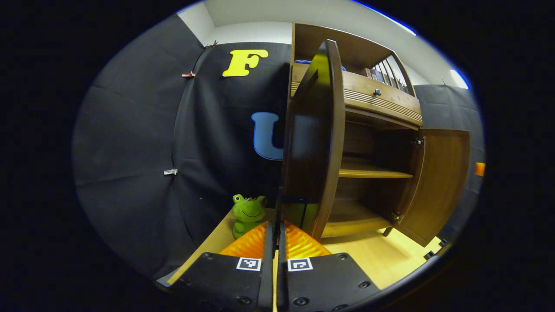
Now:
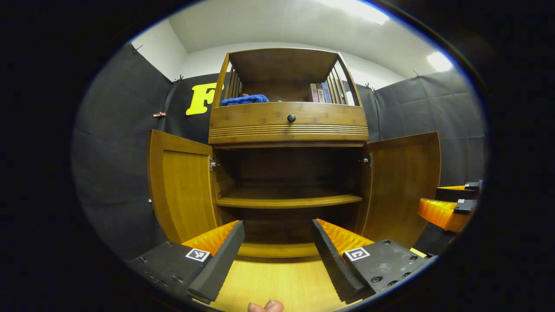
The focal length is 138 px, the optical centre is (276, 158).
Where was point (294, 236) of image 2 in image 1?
[338, 214]
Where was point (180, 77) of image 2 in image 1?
[214, 42]
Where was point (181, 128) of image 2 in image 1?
[214, 89]
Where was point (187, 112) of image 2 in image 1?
[224, 74]
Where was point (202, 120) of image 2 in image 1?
[243, 82]
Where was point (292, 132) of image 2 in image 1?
[376, 104]
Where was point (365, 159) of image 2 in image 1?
[419, 141]
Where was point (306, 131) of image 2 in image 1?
[385, 106]
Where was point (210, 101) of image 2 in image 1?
[253, 65]
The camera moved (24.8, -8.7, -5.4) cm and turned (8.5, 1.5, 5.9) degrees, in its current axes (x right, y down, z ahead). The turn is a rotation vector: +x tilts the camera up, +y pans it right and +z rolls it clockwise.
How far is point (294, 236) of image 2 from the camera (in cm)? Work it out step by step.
In image 1: (338, 214)
Lens distortion: too large to triangulate
Depth ≈ 62.4 cm
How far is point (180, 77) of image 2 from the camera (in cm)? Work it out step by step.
In image 1: (214, 42)
Lens distortion: too large to triangulate
Depth ≈ 84.1 cm
